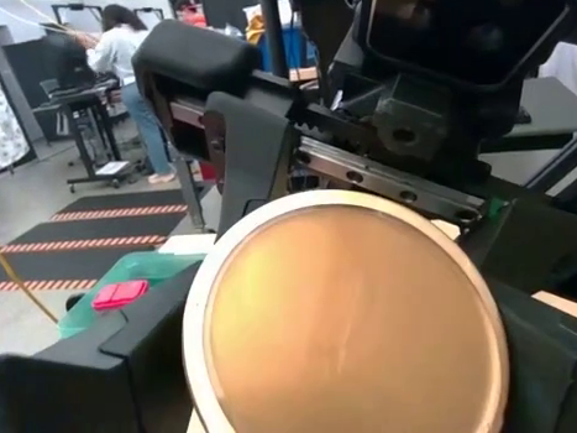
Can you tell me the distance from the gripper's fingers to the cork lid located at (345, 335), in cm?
3.2 cm
